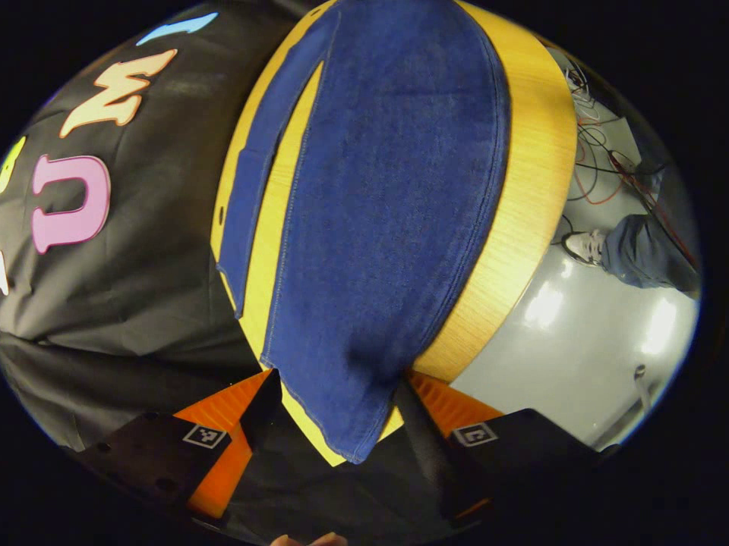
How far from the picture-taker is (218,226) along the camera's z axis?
1.767ft

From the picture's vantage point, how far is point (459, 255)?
114 mm

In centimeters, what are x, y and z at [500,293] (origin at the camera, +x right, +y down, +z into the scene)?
(6.4, 1.0, 10.2)

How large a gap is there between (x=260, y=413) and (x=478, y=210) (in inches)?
6.18

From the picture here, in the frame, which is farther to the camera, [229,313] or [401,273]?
[229,313]

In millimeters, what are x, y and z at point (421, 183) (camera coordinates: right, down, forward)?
(33, -56, 125)

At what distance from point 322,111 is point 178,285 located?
71.1cm

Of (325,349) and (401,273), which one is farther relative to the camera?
(325,349)

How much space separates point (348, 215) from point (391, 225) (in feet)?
0.131

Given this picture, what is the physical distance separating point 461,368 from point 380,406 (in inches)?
2.75

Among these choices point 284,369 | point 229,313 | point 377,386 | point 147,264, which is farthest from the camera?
point 229,313

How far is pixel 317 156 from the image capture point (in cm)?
19.4

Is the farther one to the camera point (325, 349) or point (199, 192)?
point (199, 192)

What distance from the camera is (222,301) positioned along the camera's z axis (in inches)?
28.13

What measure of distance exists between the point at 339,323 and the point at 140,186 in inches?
25.36

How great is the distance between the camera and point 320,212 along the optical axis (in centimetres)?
19.3

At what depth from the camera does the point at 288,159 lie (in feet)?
0.850

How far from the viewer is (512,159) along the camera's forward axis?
0.088m

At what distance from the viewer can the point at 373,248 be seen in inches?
6.04

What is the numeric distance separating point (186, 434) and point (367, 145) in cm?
20.7

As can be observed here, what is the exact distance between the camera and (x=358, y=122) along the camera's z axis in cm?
15.3

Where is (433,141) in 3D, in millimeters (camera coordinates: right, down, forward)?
(41, -84, 115)

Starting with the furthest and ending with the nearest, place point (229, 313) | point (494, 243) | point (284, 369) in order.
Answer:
1. point (229, 313)
2. point (284, 369)
3. point (494, 243)
